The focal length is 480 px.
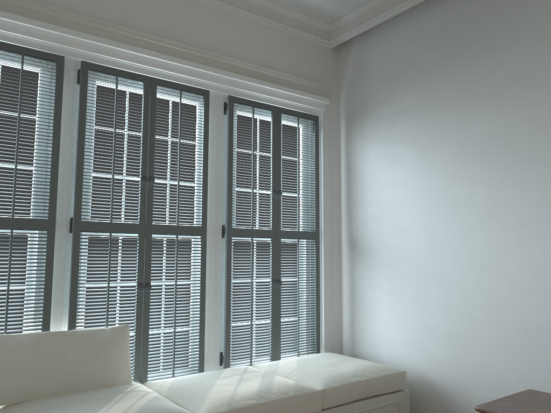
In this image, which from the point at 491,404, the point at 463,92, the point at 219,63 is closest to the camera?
the point at 491,404

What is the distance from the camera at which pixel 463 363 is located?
302cm

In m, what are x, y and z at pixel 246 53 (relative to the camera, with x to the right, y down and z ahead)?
(-0.22, -1.16, 3.61)

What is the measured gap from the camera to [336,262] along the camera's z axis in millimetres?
3961

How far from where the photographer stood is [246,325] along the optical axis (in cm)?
338

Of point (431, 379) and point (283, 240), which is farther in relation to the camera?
point (283, 240)

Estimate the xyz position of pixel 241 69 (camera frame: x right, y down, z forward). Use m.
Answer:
(-0.25, -1.02, 3.56)

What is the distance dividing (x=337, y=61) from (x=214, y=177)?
64.7 inches

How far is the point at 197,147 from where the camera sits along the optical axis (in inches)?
132

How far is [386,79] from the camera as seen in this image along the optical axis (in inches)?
146

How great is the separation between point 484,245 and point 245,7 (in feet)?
7.87

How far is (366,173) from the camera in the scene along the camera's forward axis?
381cm

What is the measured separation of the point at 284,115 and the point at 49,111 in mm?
1748

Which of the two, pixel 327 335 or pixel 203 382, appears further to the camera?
pixel 327 335

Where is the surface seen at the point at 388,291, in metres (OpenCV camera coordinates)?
(0.84, 0.63, 3.54)

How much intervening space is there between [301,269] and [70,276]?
66.9 inches

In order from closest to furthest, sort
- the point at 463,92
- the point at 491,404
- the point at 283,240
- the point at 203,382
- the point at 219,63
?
1. the point at 491,404
2. the point at 203,382
3. the point at 463,92
4. the point at 219,63
5. the point at 283,240

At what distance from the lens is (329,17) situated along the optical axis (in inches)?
155

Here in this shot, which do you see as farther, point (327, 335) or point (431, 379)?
point (327, 335)

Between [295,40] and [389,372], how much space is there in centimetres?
264

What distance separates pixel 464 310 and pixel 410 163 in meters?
1.08

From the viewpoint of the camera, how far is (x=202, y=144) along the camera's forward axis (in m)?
3.31

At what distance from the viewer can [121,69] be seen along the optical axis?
9.83ft
